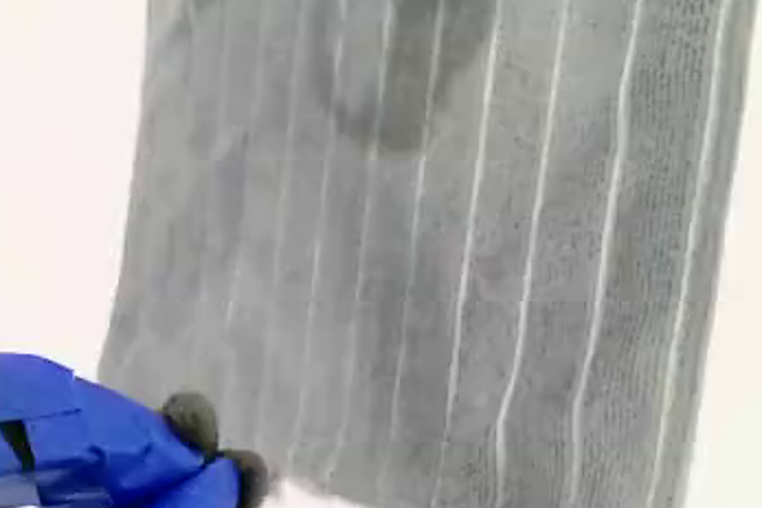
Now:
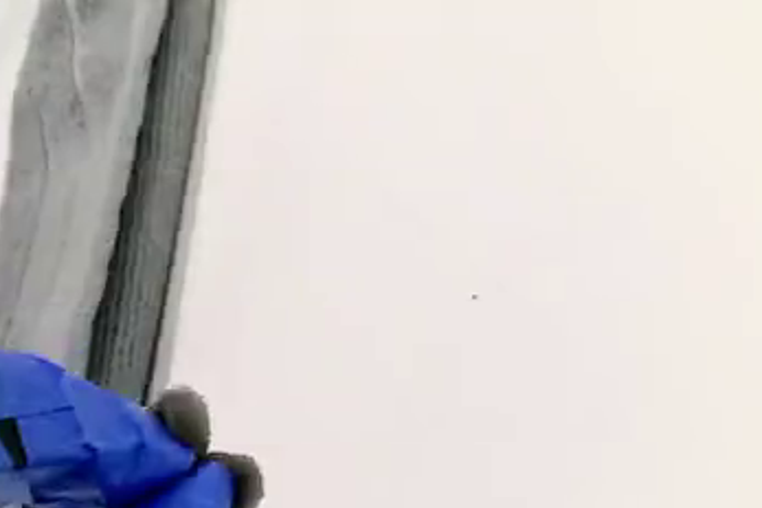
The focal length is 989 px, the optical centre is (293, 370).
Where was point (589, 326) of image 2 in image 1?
out of view
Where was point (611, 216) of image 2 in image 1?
out of view
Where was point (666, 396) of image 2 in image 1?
out of view
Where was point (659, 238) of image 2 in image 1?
out of view
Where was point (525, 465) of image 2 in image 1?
out of view
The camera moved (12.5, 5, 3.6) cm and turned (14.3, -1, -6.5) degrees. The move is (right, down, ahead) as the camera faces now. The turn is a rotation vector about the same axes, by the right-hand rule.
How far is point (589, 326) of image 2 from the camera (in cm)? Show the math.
In image 1: out of view, so can't triangulate
Depth ≈ 14.6 cm
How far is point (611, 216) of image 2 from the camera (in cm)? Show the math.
In image 1: out of view, so can't triangulate
Depth ≈ 15.0 cm
